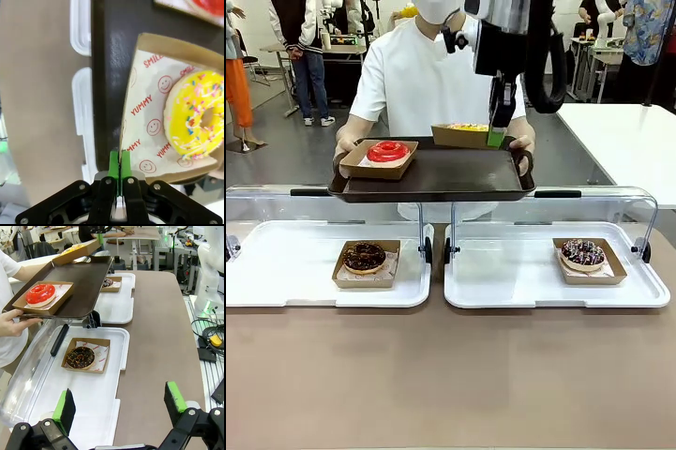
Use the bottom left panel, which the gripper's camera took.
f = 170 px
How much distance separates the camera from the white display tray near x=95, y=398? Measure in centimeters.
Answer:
45.8
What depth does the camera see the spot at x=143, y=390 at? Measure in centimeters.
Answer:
47.7
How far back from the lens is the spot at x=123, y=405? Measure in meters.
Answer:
0.449
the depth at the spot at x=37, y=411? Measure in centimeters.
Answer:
43.4
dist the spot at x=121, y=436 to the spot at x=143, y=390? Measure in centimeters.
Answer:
15.0
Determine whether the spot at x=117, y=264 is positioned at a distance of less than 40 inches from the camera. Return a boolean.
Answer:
False
